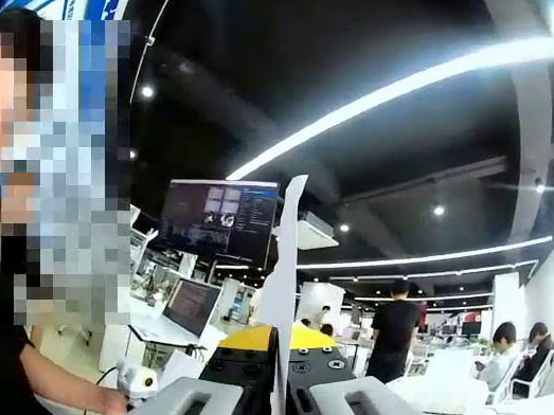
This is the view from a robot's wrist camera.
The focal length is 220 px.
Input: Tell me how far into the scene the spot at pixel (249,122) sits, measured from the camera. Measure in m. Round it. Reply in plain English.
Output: The z-distance from the camera to the spot at pixel (249,122) is 2.5 m.
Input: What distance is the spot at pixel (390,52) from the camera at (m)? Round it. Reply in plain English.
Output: Relative to the camera, the spot at pixel (390,52) sits at a depth of 1.4 m.
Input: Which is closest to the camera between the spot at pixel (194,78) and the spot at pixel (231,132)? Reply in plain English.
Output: Weighing the spot at pixel (194,78) against the spot at pixel (231,132) for camera distance, the nearer is the spot at pixel (194,78).
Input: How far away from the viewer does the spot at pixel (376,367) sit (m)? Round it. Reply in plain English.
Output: The estimated depth of the spot at pixel (376,367) from the camera is 1.5 m.
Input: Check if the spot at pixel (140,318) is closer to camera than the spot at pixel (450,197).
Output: yes
